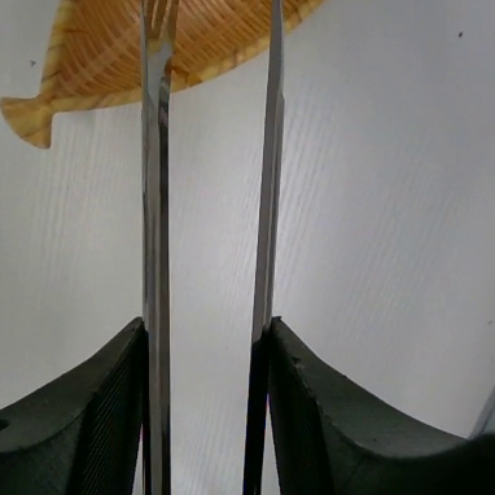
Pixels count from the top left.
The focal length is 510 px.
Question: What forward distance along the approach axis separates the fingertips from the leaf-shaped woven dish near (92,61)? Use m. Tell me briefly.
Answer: It's 0.167 m.

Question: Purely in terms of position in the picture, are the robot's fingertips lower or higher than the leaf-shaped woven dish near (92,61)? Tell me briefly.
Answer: The robot's fingertips are lower in the picture.

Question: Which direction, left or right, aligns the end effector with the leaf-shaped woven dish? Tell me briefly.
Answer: Should be left.

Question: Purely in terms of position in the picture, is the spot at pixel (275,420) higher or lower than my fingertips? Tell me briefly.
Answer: In the picture, the spot at pixel (275,420) appears lower than the fingertips.

